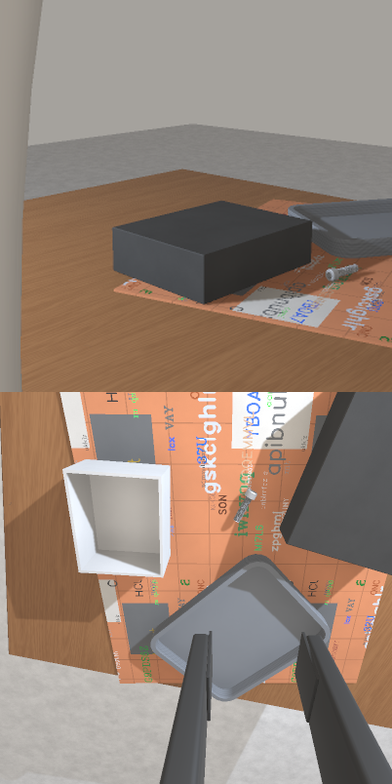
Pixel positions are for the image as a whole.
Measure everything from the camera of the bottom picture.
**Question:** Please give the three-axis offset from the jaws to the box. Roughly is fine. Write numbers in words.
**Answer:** Right by fourteen centimetres, up by zero centimetres, forward by twenty-three centimetres.

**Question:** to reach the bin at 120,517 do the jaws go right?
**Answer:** No.

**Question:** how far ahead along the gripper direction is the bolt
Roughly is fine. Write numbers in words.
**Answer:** Twenty-six centimetres.

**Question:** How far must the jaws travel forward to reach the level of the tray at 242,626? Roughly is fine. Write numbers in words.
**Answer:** Twenty-six centimetres.

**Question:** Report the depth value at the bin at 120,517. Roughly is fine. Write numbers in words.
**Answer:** Thirty-six centimetres.

